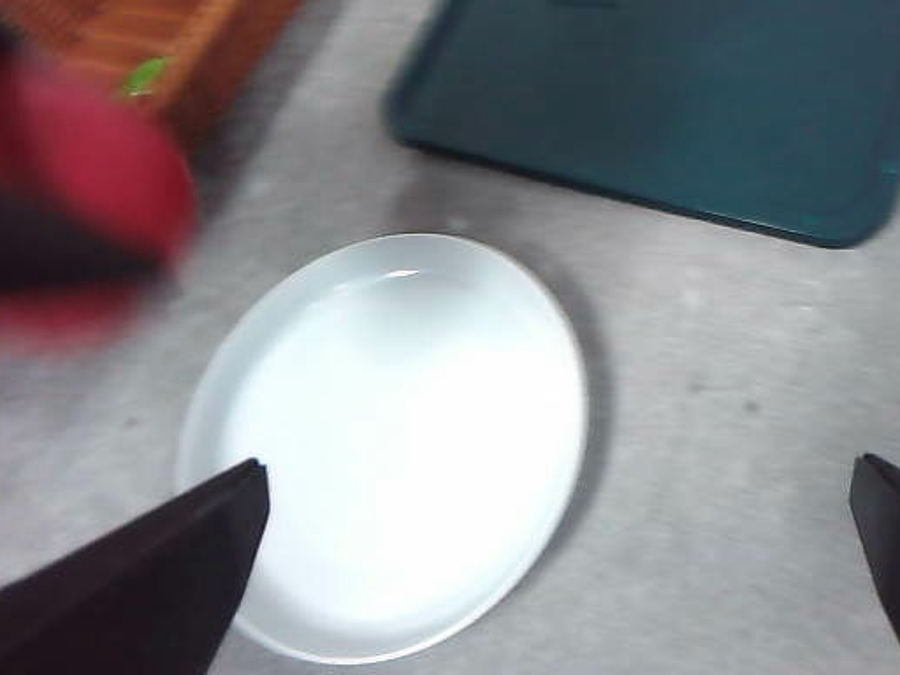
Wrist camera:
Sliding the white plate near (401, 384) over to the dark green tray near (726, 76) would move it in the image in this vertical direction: up.
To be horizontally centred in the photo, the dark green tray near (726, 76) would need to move left.
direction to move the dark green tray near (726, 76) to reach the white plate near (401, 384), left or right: left
